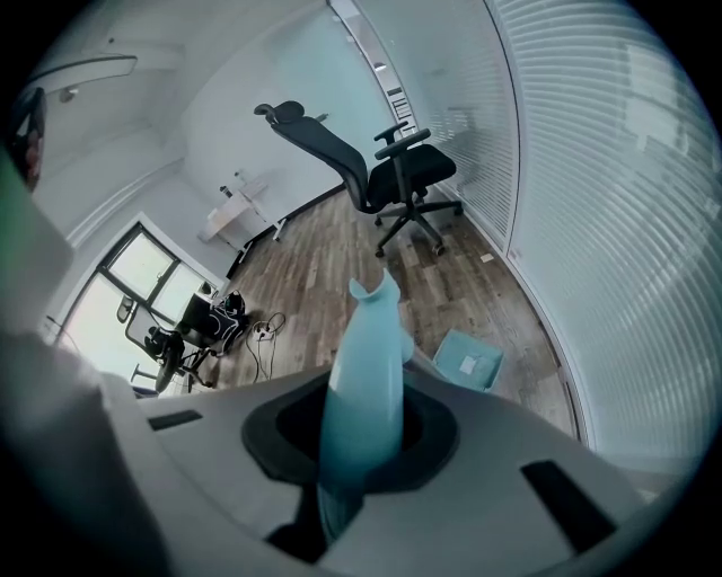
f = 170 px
does the camera sit more than 300 centimeters from the spot at (228, 321)
Write 1 for yes and 0 for no.

0

The spot at (332, 337) — depth? Answer in a sentence.

The camera depth at the spot at (332, 337) is 97 centimeters.

From the viewpoint of this shot, is the spot at (231, 187) under 500 centimeters away? Write 1 for yes and 0 for no.

1

For this image, determine the depth of the spot at (276, 358). Answer in a sentence.

The camera depth at the spot at (276, 358) is 105 centimeters.

